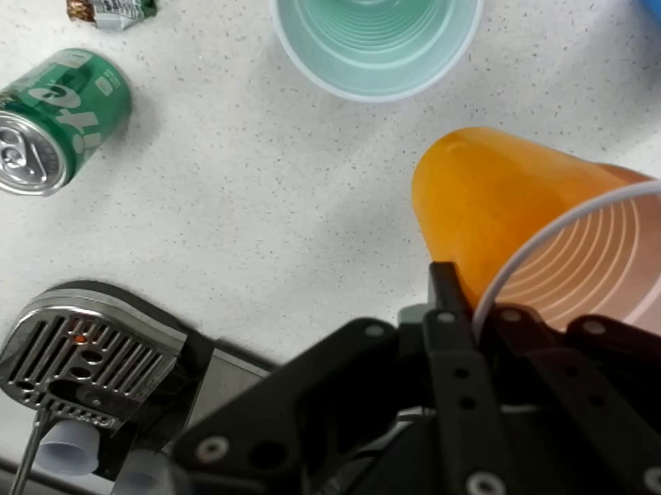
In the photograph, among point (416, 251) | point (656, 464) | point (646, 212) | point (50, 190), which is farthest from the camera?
point (416, 251)

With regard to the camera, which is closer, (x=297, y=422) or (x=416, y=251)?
(x=297, y=422)

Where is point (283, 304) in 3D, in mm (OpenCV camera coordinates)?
(-47, 57, 506)

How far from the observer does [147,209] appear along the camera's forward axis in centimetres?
43.4

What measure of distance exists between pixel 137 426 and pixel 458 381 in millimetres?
560

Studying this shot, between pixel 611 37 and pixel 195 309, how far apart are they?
0.427 m

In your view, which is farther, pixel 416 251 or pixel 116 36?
pixel 416 251

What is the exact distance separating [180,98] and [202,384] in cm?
26.2

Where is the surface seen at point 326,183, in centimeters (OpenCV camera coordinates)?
(-0.3, -5.3, 41.3)

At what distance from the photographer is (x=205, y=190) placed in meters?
0.420

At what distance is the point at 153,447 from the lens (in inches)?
23.35

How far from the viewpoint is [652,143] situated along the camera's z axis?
0.379 m

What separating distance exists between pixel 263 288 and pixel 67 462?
352mm

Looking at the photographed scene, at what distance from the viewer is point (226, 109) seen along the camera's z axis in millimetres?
373

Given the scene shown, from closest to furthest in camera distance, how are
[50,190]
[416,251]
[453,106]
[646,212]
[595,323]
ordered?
[595,323] → [646,212] → [50,190] → [453,106] → [416,251]

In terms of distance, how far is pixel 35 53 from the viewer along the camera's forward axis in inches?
13.87

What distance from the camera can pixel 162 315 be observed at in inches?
20.02

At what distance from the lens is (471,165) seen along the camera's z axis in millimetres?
184

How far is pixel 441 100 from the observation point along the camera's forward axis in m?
0.363

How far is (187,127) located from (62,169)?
0.113 m

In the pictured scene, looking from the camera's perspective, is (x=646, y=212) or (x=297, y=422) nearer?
(x=297, y=422)

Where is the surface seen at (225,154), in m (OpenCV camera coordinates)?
(-0.082, -0.073, 0.397)

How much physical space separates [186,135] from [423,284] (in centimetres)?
25.2
